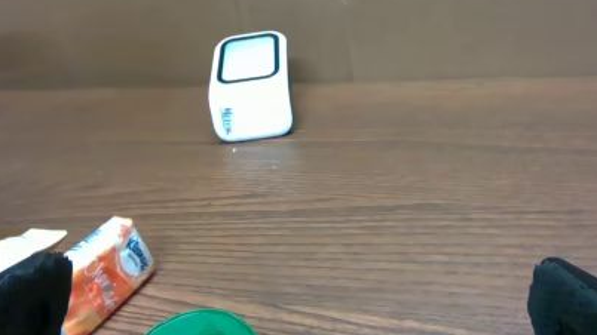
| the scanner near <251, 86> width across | 91 mm |
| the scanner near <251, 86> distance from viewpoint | 527 mm |
